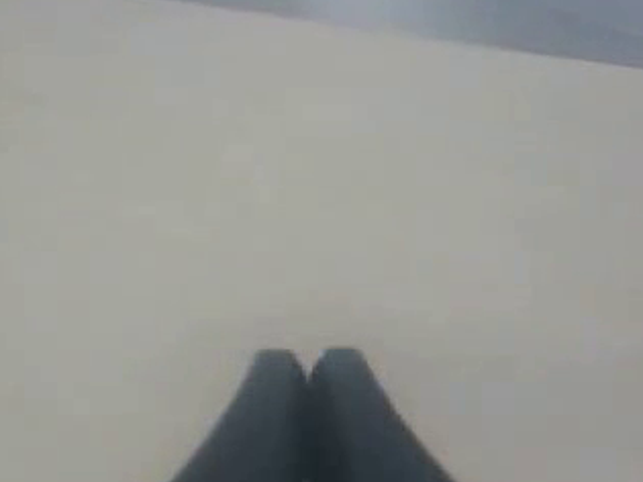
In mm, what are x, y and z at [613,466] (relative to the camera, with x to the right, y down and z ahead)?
(102, 79, 361)

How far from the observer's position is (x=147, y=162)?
49.3 cm

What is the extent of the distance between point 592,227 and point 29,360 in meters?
0.275

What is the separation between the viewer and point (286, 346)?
394mm

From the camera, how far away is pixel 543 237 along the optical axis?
1.579 feet

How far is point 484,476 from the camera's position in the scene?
348 millimetres

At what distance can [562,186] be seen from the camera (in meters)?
0.524

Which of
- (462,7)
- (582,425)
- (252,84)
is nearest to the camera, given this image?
(582,425)

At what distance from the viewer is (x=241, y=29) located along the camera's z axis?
635 mm

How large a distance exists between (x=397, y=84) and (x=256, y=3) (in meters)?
0.239

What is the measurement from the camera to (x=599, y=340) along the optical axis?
42.2 cm

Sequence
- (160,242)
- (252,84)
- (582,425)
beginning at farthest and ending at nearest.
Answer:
1. (252,84)
2. (160,242)
3. (582,425)

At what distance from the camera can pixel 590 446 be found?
1.208 feet

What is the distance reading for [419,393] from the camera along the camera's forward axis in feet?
1.242

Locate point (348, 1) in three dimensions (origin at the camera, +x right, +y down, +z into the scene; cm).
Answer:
(2.2, -19.7, 81.2)

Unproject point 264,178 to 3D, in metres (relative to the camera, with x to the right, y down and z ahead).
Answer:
(-0.028, -0.031, 0.494)

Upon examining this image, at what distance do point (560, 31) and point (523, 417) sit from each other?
611mm

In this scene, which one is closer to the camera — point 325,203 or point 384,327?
point 384,327

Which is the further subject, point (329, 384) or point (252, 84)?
point (252, 84)

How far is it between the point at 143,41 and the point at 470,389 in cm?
32.5

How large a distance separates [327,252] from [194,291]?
0.067 m

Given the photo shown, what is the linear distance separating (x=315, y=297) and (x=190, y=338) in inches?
2.30
